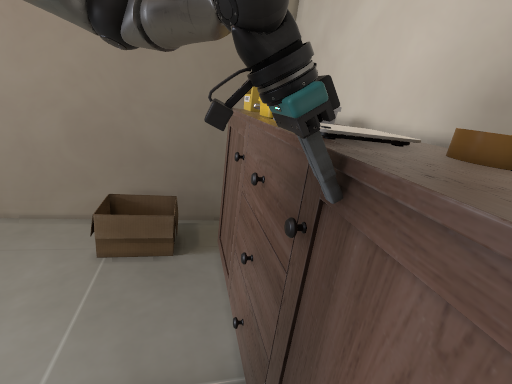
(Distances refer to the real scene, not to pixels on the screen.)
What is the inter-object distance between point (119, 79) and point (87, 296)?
1.12 metres

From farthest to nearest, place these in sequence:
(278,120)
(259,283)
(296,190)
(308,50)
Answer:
(259,283), (296,190), (278,120), (308,50)

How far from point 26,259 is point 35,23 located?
1149 millimetres

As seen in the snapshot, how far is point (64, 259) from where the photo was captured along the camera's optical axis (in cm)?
128.9

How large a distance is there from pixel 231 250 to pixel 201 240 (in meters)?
0.56

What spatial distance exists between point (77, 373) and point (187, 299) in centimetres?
43.0

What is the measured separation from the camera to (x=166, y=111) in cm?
157.4

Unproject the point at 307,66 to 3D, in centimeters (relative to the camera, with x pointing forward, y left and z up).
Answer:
(25.2, -4.9, 12.0)

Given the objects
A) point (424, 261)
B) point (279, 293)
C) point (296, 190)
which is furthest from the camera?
point (279, 293)

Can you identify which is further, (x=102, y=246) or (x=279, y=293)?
(x=102, y=246)

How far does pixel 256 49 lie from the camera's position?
23.9 centimetres

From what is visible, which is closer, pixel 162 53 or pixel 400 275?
pixel 400 275

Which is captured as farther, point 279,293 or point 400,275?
point 279,293

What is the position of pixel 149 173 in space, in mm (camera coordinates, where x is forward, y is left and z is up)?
(1676, 676, 117)

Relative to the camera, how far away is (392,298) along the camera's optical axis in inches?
10.44

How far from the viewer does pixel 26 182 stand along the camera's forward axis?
5.017 ft

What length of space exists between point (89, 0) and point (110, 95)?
50.64 inches

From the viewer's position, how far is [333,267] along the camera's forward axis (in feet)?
1.21

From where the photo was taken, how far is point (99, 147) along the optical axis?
1.56 meters

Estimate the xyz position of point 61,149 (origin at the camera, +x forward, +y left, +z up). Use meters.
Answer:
(1.513, 1.115, 0.244)

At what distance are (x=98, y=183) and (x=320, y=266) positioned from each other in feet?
5.35

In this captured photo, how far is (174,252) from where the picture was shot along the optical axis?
1.46 metres

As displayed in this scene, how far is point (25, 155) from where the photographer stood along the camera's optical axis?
1.48m
